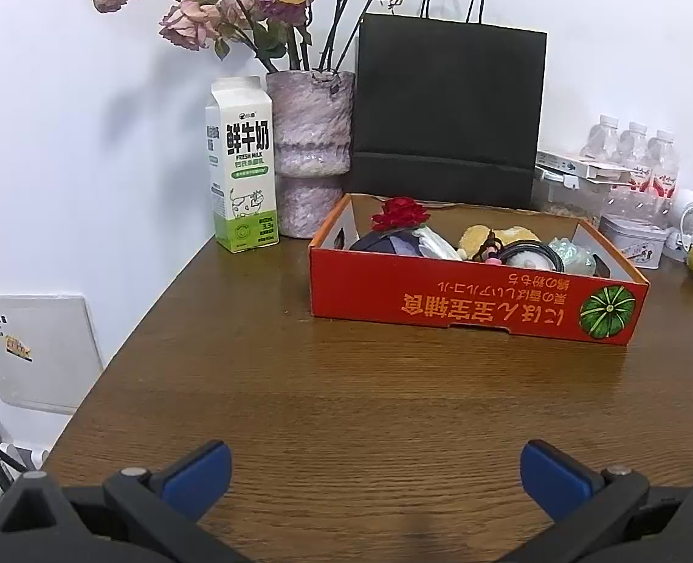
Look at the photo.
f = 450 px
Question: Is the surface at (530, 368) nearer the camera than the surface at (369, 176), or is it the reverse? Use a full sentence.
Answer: From the camera's viewpoint, the closer of the surface at (530, 368) and the surface at (369, 176) is the surface at (530, 368).

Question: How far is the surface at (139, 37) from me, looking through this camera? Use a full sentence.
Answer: From the lens, the surface at (139, 37) is about 637 millimeters away.

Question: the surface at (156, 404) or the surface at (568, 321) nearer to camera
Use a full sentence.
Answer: Looking at the surface at (156, 404) and the surface at (568, 321), the camera sits closer to the surface at (156, 404).

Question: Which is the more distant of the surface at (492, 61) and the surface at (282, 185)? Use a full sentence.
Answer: From the camera's viewpoint, the farther of the surface at (492, 61) and the surface at (282, 185) is the surface at (282, 185).

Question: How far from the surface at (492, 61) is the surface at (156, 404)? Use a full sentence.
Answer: The actual distance between the surface at (156, 404) and the surface at (492, 61) is close to 560 millimeters.

